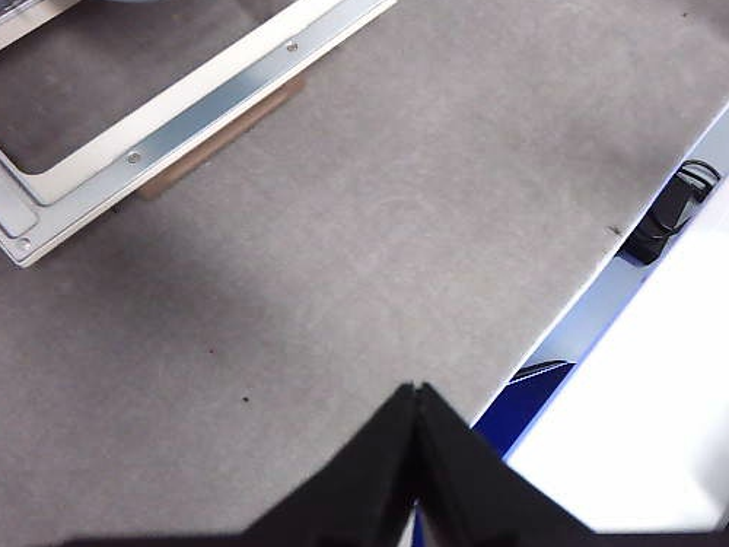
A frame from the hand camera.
Input: Who is nearer to the camera, the bench seen at [420, 153] or the surface at [222, 416]?
Output: The surface at [222, 416]
Input: The surface at [476, 435] vs the surface at [309, 463]: is the first one farther from the camera? Return a boolean.
Output: False
Input: Please report the distance between the lens and the surface at [269, 61].
Output: 426 millimetres
Input: If I'm looking through this camera, how far away is the surface at [305, 199]?
Output: 448 millimetres
